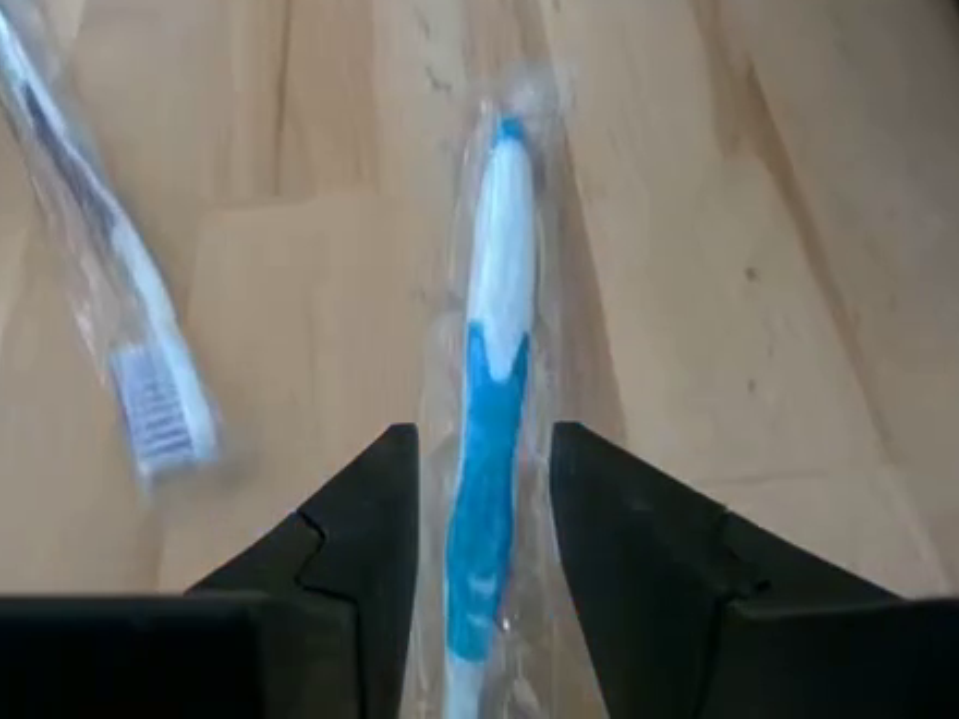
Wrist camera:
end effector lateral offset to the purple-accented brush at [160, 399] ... left: 0.061 m
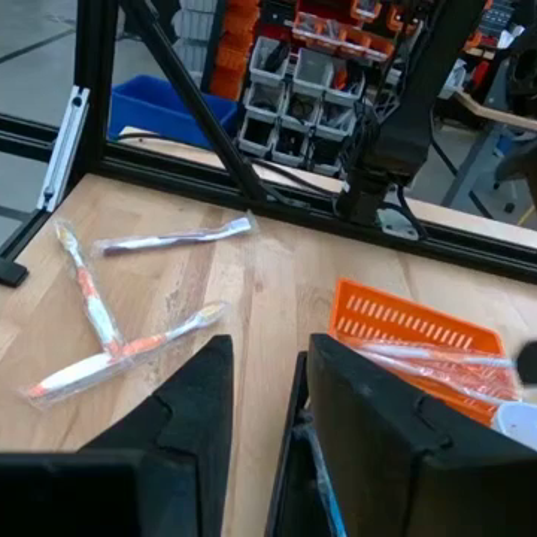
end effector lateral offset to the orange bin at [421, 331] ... right: 0.170 m
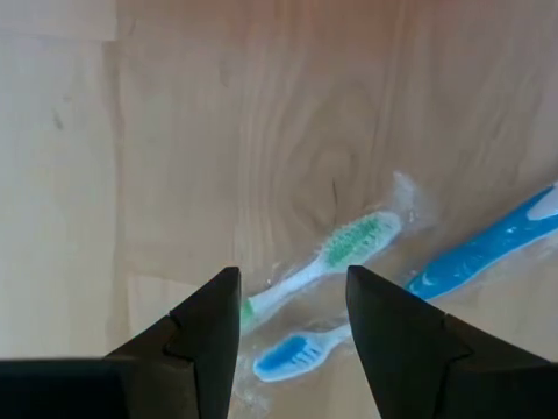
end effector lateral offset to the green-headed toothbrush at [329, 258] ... right: 0.017 m
